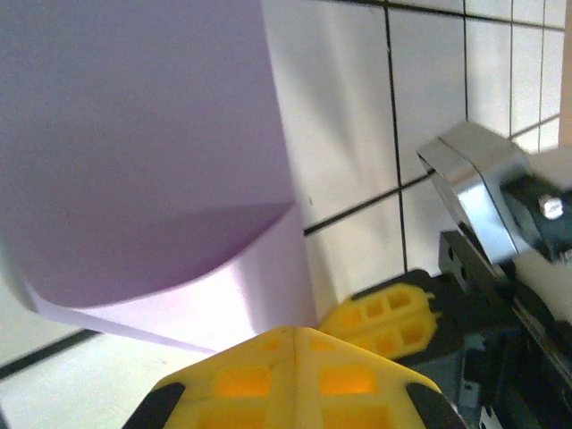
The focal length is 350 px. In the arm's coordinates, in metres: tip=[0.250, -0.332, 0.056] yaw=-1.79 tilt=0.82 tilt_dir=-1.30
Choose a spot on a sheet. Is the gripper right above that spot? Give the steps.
Sheet: at (144, 151)
Spot straight below the gripper: (199, 300)
Error right in the picture: about -0.018 m
Error up in the picture: about 0.052 m
Picture right, in the arm's axes = (cos(yaw), sin(yaw)) = (cos(-1.79), sin(-1.79)) = (-0.217, -0.976)
Picture up, in the arm's axes = (-sin(yaw), cos(yaw)) = (0.976, -0.217)
Move = error right * picture right + error up * picture up = -0.018 * (-0.217, -0.976) + 0.052 * (0.976, -0.217) = (0.055, 0.006) m
Goal = tip + move = (0.250, -0.332) + (0.055, 0.006) = (0.305, -0.326) m
Length of the move = sqrt(0.055^2 + 0.006^2) = 0.055 m
Lined up (within 0.02 m)? 0.055 >= 0.02, so no
